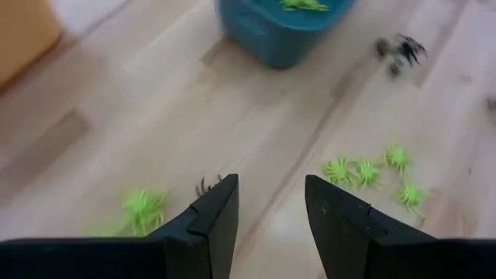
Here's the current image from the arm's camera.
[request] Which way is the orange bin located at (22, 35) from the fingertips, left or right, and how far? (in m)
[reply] Left 0.172 meters.
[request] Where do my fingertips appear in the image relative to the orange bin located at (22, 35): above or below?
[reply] Below.
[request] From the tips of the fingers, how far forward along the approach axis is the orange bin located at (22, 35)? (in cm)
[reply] 9.4 centimeters.
